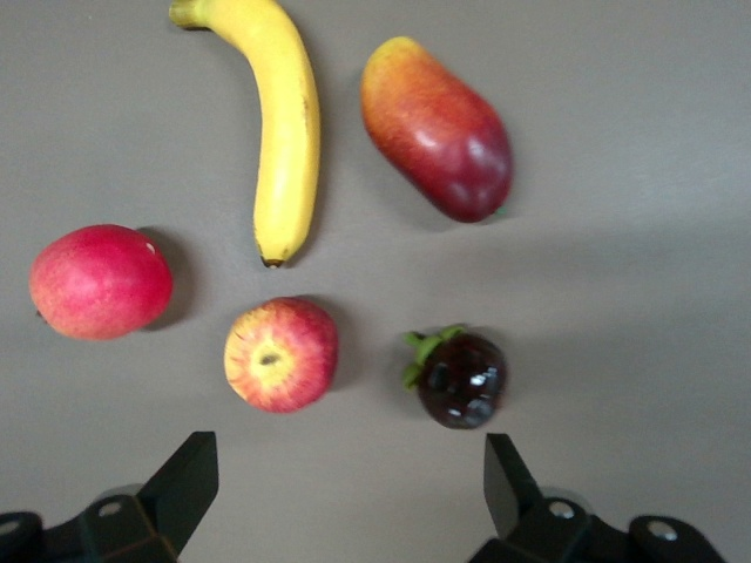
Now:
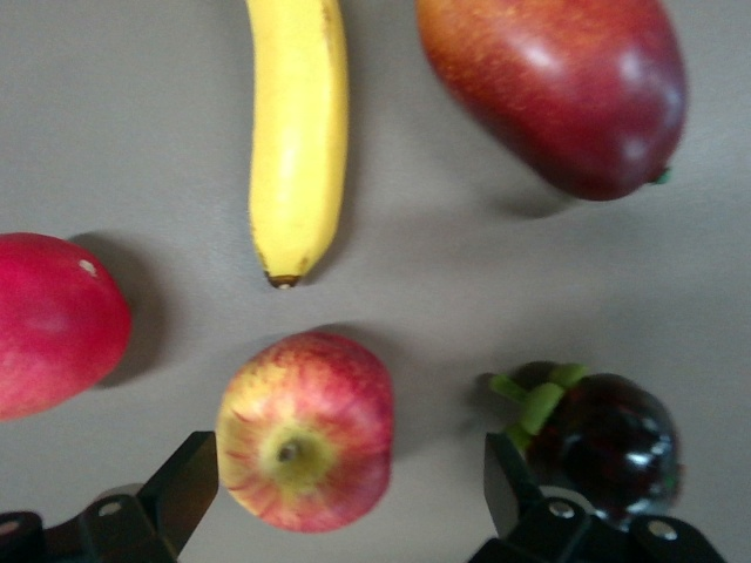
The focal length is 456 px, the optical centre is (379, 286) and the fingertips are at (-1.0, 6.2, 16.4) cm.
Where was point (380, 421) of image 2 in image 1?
[322, 345]
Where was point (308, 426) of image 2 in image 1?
[279, 345]
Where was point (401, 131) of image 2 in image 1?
[354, 172]
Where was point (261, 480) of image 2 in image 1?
[250, 376]
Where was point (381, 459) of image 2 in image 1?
[322, 367]
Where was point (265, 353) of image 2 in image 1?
[257, 306]
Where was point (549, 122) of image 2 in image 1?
[427, 176]
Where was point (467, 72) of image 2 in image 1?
[385, 144]
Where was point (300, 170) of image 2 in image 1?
[285, 196]
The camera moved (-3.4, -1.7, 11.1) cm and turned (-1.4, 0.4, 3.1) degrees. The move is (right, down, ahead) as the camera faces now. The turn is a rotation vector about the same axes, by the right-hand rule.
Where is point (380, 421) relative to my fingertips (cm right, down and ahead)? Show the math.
Match in image 1: (322, 345)
Lens distortion: small
Without the rotation = (322, 345) rotated by (1.4, -0.4, -3.1) degrees = (322, 337)
Disparity in y = 337 - 421 = -84 px
Pixels from centre = 337 - 286 = 51 px
Depth = (focal length × move down - pixels from centre × move ahead) / disparity = (456 × (-1.7) - 51 × 11.1) / (-84) = (-775.2 - 566.1) / (-84) = -1341.3 / (-84) = 16.0 cm
Right of the camera = (x - centre x) × depth / focal length = (380 - 379) × 16.0 / 456 = 0.0 cm
Down from the camera = (y - centre y) × depth / focal length = (421 - 286) × 16.0 / 456 = 4.7 cm
From the fingertips = (right, down, depth) - fingertips = (0.0, 4.7, 16.0) - (-1.0, 6.2, 16.4) = (1.0, -1.5, -0.4) cm
Between the fingers? maybe
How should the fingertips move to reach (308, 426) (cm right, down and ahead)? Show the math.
Match in image 1: (279, 345)
Lens distortion: small
Without the rotation = (279, 345) rotated by (1.4, -0.4, -3.1) degrees = (279, 339)
Disparity in y = 339 - 426 = -87 px
Pixels from centre = 339 - 286 = 53 px
Depth = (focal length × move down - pixels from centre × move ahead) / disparity = (456 × (-1.7) - 53 × 11.1) / (-87) = (-775.2 - 588.3) / (-87) = -1363.5 / (-87) = 15.7 cm
Right of the camera = (x - centre x) × depth / focal length = (308 - 379) × 15.7 / 456 = -2.4 cm
Down from the camera = (y - centre y) × depth / focal length = (426 - 286) × 15.7 / 456 = 4.8 cm
From the fingertips = (right, down, depth) - fingertips = (-2.4, 4.8, 15.7) - (-1.0, 6.2, 16.4) = (-1.4, -1.4, -0.7) cm
Between the fingers? maybe
